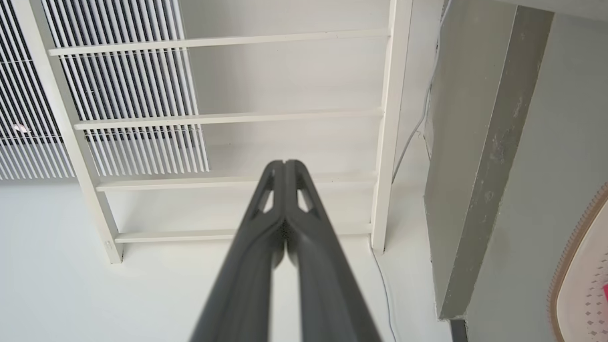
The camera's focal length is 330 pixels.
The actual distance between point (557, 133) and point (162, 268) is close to 1083 millimeters.
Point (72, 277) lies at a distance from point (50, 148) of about 438 millimeters.
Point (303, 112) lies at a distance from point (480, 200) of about 466 millimeters.
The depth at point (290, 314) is 978 millimeters.
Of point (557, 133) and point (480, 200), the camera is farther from point (480, 200).
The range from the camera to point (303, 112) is 820 millimeters.
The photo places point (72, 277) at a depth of 1026 millimeters.
